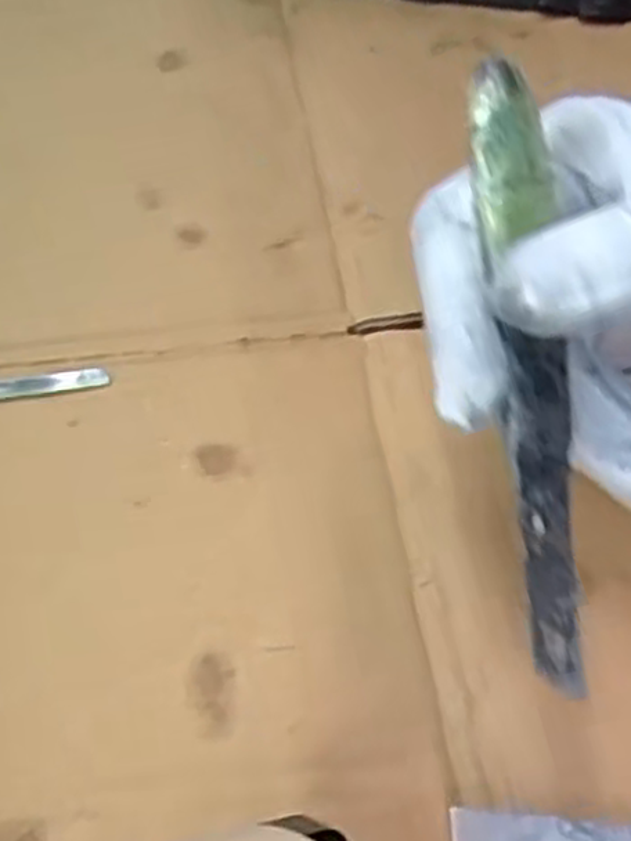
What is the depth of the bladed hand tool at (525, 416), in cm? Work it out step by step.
Edges: (501, 55), (577, 697)
Real size parallel to the image plane: about 14.0 cm
Size in the image = sqrt((577 - 501)^2 + (697 - 55)^2) = 646 px
Focal length: about 960 px
Depth = focal length * real size / size in the image = 960 * 14.0 / 646 = 20.8 cm
